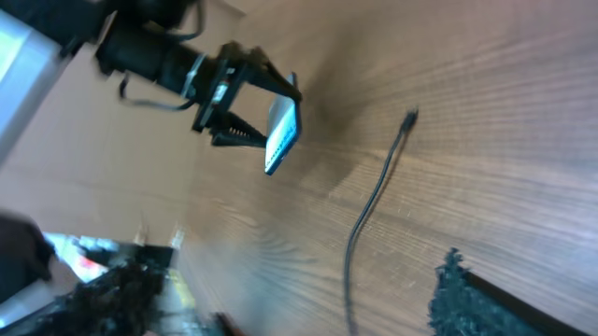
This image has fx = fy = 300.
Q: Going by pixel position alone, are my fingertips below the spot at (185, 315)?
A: no
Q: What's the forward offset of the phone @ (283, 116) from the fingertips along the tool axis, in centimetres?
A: 29.2 centimeters
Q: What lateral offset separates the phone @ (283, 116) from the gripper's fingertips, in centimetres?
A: 1.8 centimeters to the left
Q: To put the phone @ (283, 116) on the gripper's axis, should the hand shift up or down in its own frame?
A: down
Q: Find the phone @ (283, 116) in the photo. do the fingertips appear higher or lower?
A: lower
